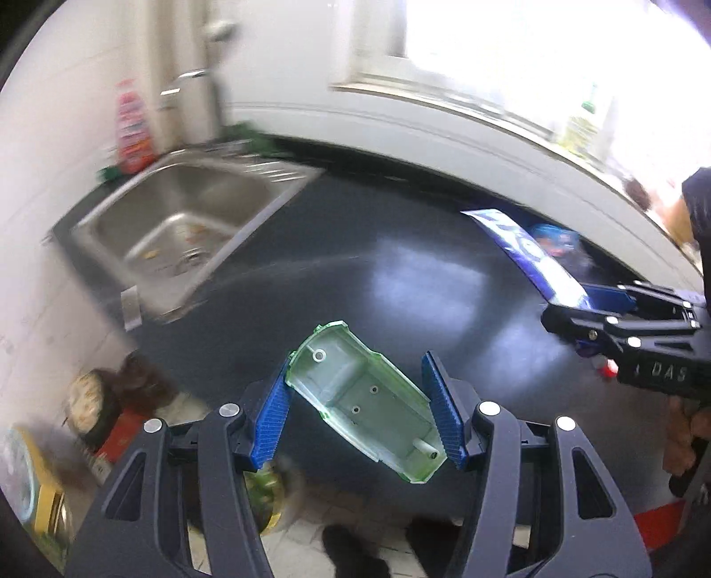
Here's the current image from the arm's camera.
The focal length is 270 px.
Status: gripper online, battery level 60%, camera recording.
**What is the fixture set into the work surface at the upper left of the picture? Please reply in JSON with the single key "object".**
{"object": "sink"}

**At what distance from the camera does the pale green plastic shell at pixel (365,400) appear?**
The pale green plastic shell at pixel (365,400) is at a depth of 10.6 cm.

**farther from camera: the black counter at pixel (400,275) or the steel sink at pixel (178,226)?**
Given the black counter at pixel (400,275) and the steel sink at pixel (178,226), the farther one from the lens is the steel sink.

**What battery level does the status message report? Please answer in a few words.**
60%

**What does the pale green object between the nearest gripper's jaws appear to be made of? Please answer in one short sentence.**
It appears to be made of plastic.

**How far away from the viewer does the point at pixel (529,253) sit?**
The point at pixel (529,253) appears at a camera distance of 15.8 cm.

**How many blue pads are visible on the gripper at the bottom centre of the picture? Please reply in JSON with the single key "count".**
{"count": 2}

